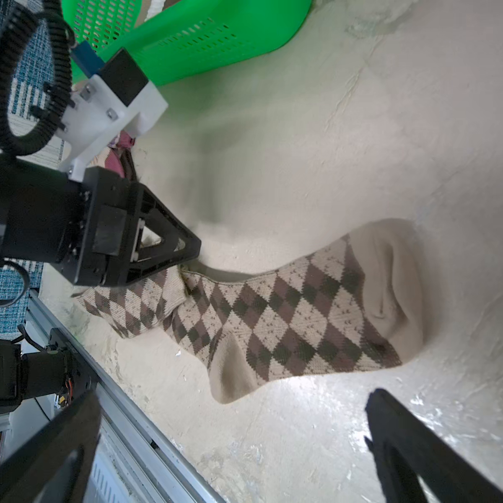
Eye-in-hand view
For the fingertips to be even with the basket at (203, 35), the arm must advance 0.21 metres.
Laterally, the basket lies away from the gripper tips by 0.03 metres to the left.
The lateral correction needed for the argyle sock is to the right.
